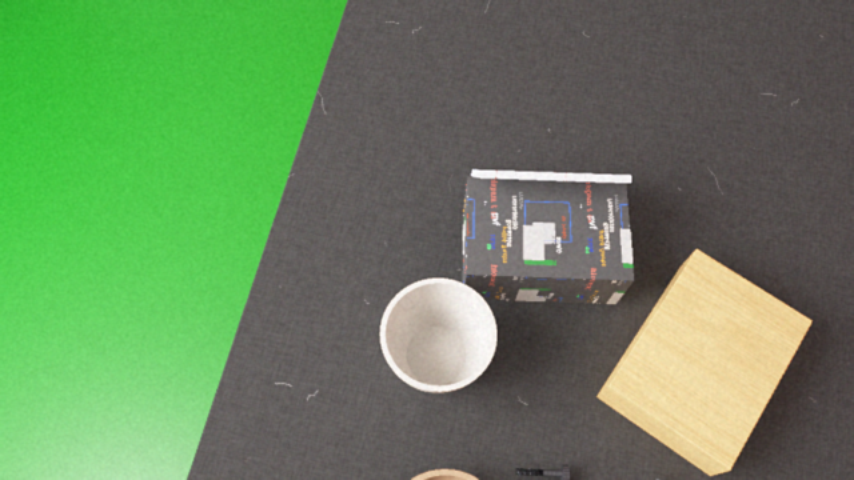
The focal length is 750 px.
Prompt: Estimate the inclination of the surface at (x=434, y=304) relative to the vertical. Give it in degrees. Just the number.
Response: 14

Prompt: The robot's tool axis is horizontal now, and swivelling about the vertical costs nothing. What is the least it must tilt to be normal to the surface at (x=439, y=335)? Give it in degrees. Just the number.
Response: 90

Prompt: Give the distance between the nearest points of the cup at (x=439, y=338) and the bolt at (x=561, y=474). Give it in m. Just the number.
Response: 0.081

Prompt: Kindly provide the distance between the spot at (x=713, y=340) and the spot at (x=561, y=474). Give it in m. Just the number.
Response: 0.167

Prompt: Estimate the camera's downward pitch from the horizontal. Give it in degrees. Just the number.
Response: 67

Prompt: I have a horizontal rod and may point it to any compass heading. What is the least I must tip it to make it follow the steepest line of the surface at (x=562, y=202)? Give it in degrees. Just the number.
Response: 0

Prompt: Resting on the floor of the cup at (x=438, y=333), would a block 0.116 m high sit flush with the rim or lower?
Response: No.

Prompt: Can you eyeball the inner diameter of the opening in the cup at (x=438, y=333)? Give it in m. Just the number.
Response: 0.084

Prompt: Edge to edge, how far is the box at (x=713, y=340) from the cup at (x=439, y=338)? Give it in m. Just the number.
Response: 0.100

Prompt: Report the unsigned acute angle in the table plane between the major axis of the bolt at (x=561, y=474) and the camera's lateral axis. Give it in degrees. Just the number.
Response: 3

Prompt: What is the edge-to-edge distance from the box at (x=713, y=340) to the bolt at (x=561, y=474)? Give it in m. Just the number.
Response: 0.064

